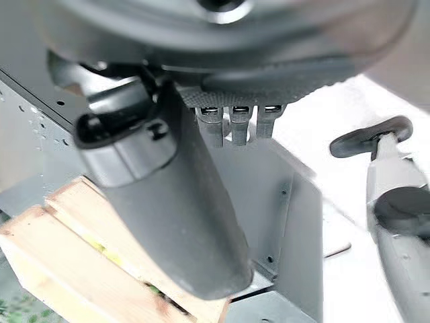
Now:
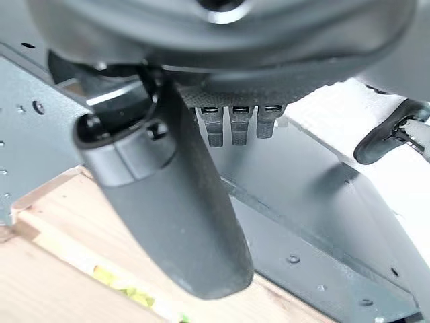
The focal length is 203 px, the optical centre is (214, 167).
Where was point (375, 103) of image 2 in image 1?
[336, 127]
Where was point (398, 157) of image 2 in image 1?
[356, 176]
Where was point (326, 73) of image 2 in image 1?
on the gripper
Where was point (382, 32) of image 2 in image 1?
on the gripper
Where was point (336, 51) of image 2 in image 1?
on the gripper
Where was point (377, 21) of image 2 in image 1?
on the gripper
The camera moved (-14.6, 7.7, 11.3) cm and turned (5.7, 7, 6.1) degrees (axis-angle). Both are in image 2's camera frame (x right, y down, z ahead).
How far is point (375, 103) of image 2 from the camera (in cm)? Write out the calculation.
Match in image 1: (336, 127)
Lens distortion: small
With the camera's turn undone = (336, 127) rotated by (-5.7, -7, -6.1) degrees = (299, 139)
Disparity in x = 299 − 375 = -76 px
Pixels from centre = 299 − 214 = 85 px
Depth = (focal length × move right − pixels from centre × move ahead) ÷ disparity = (203 × (-14.6) − 85 × 11.3) ÷ (-76) = (-2963.8 − 960.5) ÷ (-76) = -3924.3 ÷ (-76) = 51.6 cm
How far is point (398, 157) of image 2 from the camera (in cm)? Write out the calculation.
Match in image 1: (356, 176)
Lens distortion: small
With the camera's turn undone = (356, 176) rotated by (-5.7, -7, -6.1) degrees = (324, 182)
Disparity in x = 324 − 398 = -74 px
Pixels from centre = 324 − 214 = 110 px
Depth = (focal length × move right − pixels from centre × move ahead) ÷ disparity = (203 × (-14.6) − 110 × 11.3) ÷ (-74) = (-2963.8 − 1243) ÷ (-74) = -4206.8 ÷ (-74) = 56.8 cm
